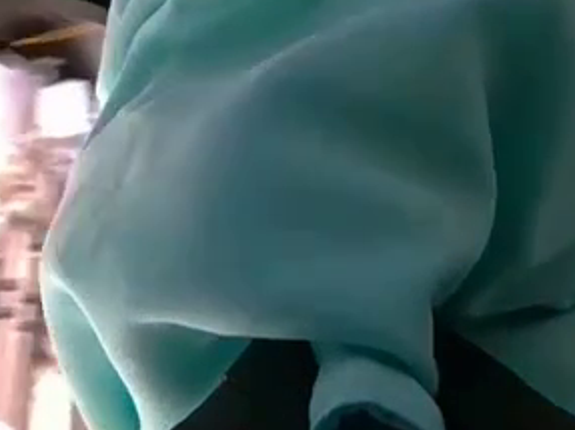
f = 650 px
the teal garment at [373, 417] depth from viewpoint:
0.065 m.
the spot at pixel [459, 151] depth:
0.080 m.
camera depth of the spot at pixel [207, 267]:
0.077 m.
